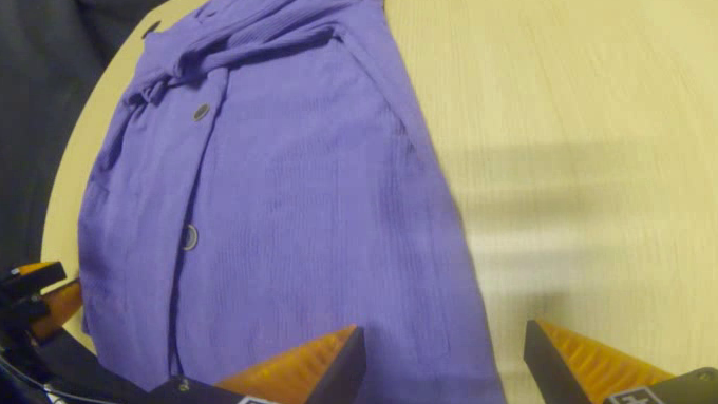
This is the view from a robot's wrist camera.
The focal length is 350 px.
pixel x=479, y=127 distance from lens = 202 millimeters
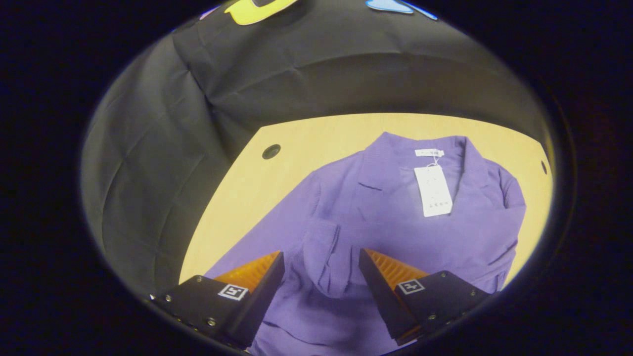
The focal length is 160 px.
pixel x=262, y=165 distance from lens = 392 millimeters
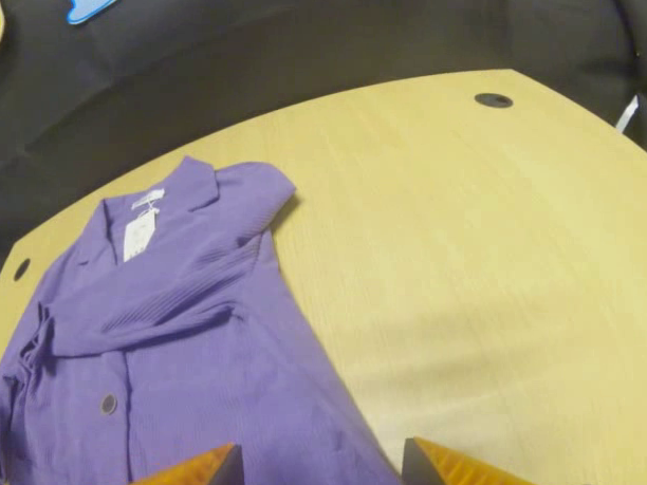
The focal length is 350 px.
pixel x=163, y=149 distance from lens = 597 millimeters
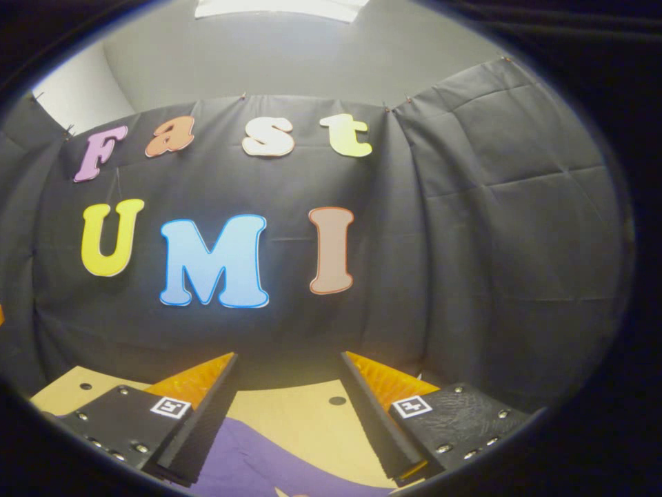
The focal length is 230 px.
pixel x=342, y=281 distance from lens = 795 millimeters
